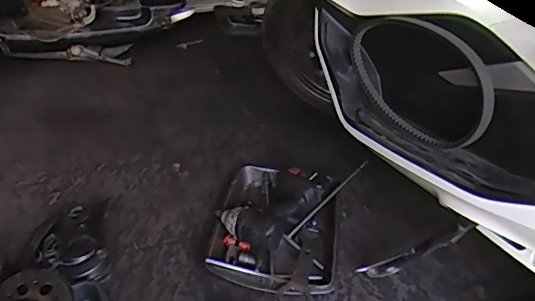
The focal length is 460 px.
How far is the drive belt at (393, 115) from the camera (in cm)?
86.7
